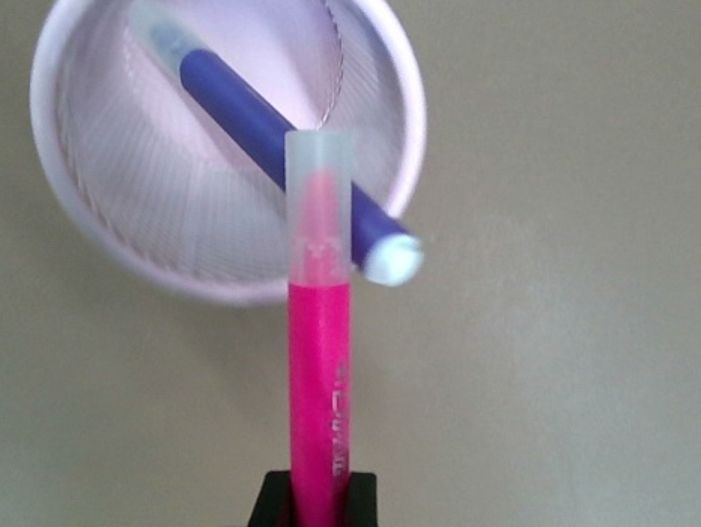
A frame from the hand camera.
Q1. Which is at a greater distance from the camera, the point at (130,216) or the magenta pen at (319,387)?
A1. The point at (130,216)

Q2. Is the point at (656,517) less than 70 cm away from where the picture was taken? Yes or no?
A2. Yes

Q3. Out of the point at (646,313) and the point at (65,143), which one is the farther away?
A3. The point at (646,313)

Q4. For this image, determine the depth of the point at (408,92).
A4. 14.4 cm

